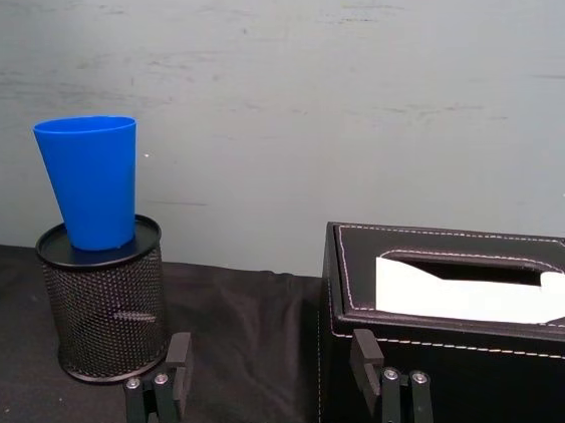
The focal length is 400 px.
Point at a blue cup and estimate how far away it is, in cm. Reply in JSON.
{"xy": [88, 152], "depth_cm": 22.9}
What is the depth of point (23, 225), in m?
0.820
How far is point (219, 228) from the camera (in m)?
0.747
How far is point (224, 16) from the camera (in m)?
0.604
